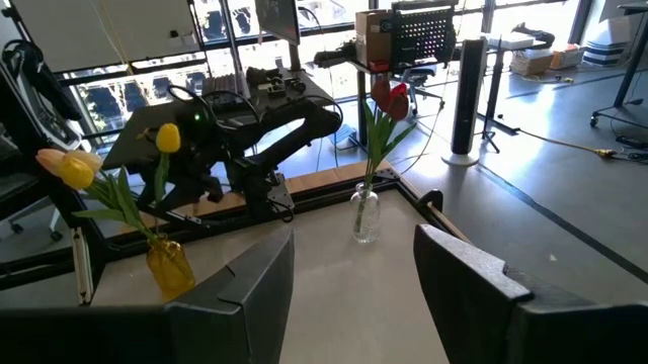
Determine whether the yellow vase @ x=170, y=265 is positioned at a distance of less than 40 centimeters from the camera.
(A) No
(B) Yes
(A) No
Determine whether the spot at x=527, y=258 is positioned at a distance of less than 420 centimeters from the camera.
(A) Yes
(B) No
(A) Yes
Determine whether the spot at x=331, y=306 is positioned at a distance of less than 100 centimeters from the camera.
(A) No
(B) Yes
(B) Yes
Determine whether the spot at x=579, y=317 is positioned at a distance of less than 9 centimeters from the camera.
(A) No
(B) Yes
(B) Yes
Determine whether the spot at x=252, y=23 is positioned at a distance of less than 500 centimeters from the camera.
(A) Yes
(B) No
(A) Yes
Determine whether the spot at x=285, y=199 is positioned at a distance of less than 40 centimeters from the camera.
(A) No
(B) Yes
(A) No
